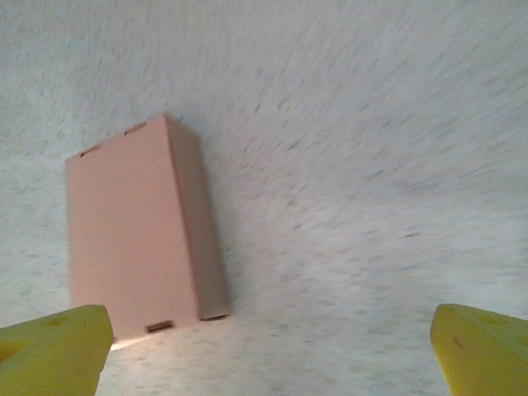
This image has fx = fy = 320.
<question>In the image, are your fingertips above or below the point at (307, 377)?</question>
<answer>Above.</answer>
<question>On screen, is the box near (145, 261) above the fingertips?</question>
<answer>Yes.</answer>
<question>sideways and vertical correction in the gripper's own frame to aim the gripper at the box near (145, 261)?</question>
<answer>Left by 8.0 centimeters and down by 5.6 centimeters.</answer>
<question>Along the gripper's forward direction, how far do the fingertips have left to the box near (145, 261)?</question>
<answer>Roughly 10.3 centimeters.</answer>
